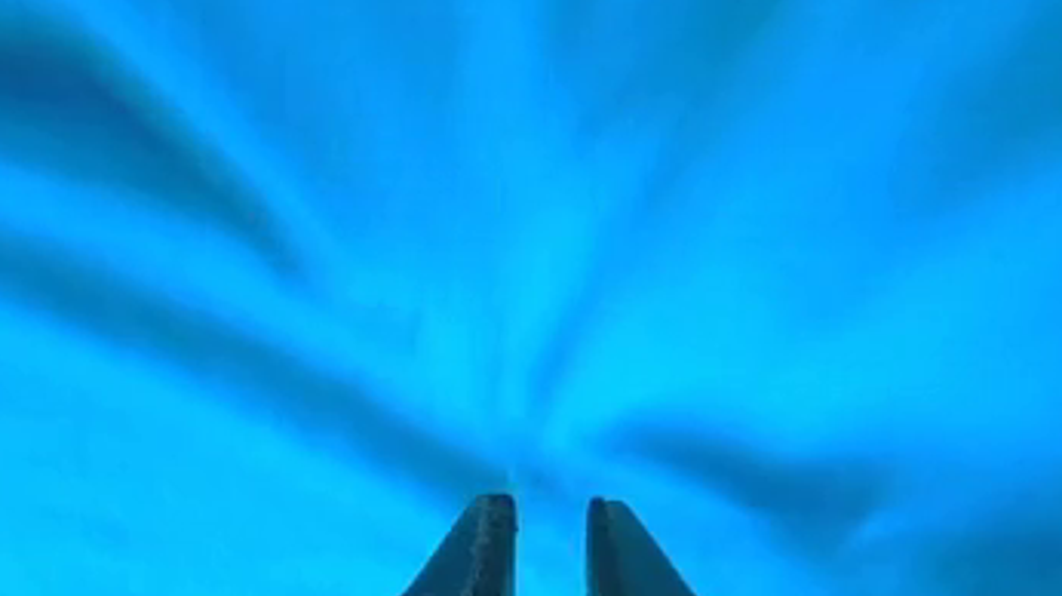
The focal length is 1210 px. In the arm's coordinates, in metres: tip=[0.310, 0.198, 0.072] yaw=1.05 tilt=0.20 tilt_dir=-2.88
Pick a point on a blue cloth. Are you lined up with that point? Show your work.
Blue cloth: pixel (204, 99)
Going straight down, the gripper lands at: (600, 255)
Gap right in the picture ≈ -0.060 m
Gap up in the picture ≈ 0.024 m
Picture right, in the arm's axes = (cos(yaw), sin(yaw)) = (cos(1.05), sin(1.05)) = (0.498, 0.867)
Picture up, in the arm's axes = (-sin(yaw), cos(yaw)) = (-0.867, 0.498)
Move = gap right × picture right + gap up × picture up = -0.060 × (0.498, 0.867) + 0.024 × (-0.867, 0.498) = (-0.051, -0.040) m
Target = tip + move = (0.310, 0.198) + (-0.051, -0.040) = (0.259, 0.158) m
Distance to move = √((-0.051)² + (-0.040)²) = 0.065 m
Lined up (within 0.02 m)? 0.065 ≥ 0.02, so no
